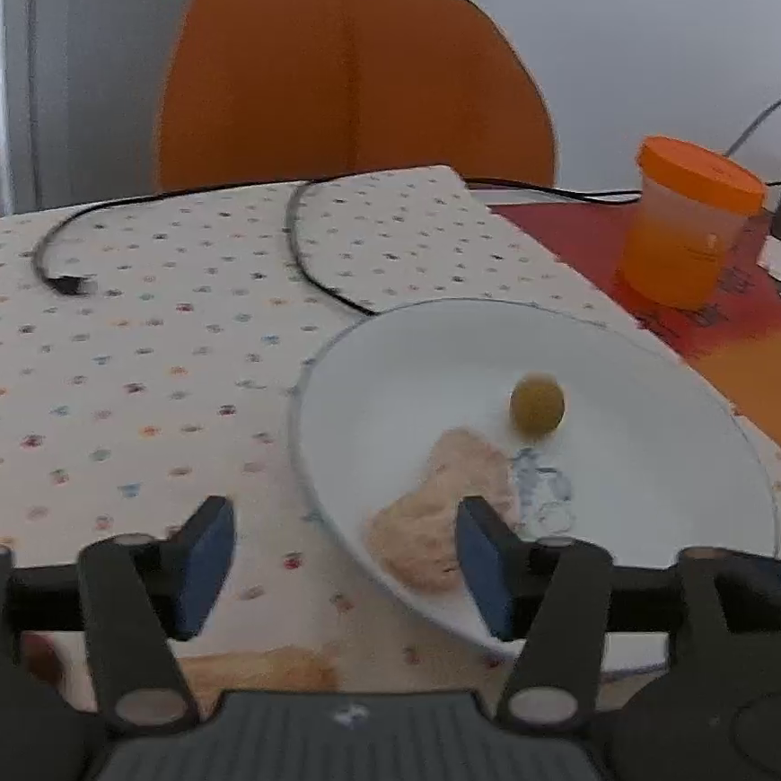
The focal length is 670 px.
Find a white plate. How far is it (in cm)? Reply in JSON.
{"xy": [626, 472], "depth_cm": 29.0}
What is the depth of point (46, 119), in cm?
141.7
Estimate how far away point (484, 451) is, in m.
0.268
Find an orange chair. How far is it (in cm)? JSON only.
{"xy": [356, 86], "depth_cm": 71.6}
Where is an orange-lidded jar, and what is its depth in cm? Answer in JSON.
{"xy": [684, 225], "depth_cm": 42.1}
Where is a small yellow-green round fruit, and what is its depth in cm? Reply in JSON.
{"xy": [538, 407], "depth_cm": 28.8}
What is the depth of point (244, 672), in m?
0.186
